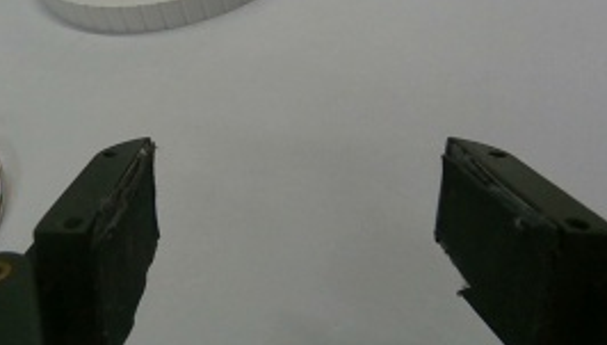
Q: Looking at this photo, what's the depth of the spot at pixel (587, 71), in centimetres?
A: 20.6 centimetres
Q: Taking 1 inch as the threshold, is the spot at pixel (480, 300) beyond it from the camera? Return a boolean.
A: true
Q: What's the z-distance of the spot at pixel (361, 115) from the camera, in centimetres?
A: 20.0 centimetres
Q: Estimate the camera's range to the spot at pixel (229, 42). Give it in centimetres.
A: 23.3 centimetres
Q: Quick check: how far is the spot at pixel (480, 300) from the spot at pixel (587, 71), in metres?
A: 0.155 metres
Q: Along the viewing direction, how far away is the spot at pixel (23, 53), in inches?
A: 9.4 inches
